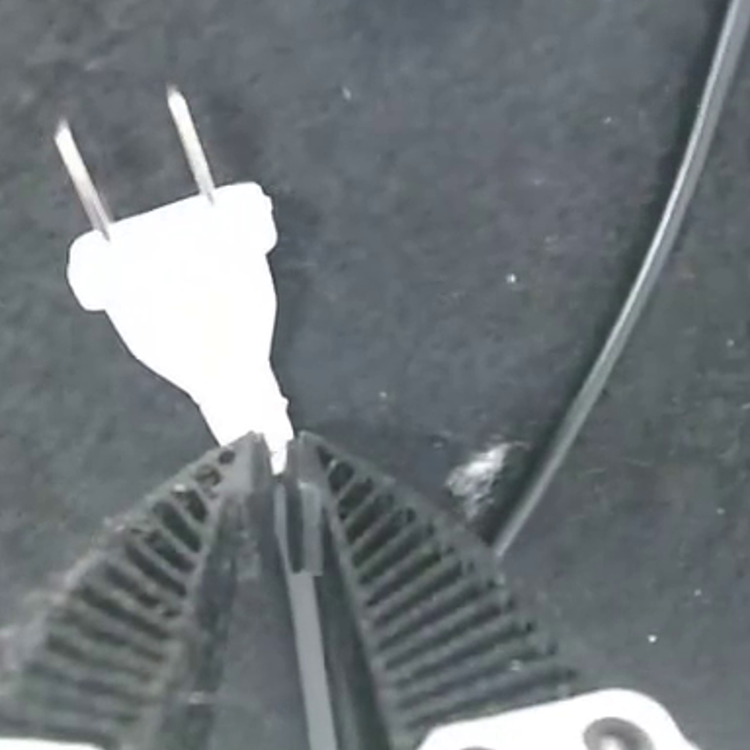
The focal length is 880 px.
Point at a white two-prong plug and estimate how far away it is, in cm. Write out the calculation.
Location: (180, 278)
Edges: (76, 293), (270, 276)
Span in pixels = √((270 - 76)² + (293 - 276)²) = 195 px
Actual span ≈ 2.4 cm
Depth = focal length × actual span / span in pixels = 880 × 2.4 / 195 = 10.8 cm
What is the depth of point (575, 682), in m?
0.085
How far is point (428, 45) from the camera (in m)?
0.108
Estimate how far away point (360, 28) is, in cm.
10.6
